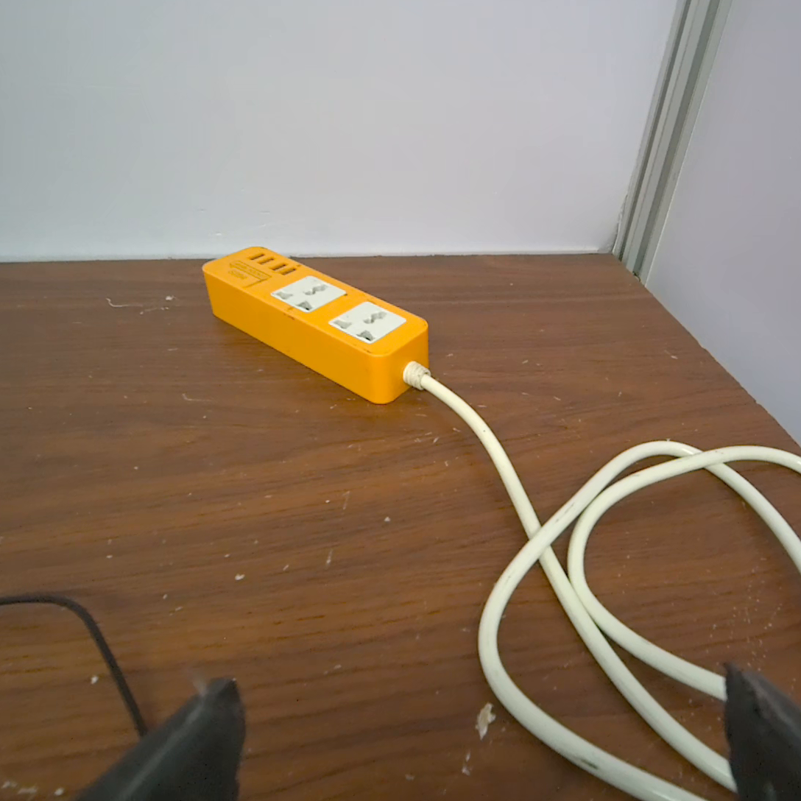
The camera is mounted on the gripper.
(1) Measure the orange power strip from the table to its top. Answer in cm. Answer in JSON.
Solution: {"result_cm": 3.4}
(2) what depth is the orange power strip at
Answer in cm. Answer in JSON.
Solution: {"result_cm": 28.3}
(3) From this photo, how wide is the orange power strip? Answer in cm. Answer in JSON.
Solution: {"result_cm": 5.9}
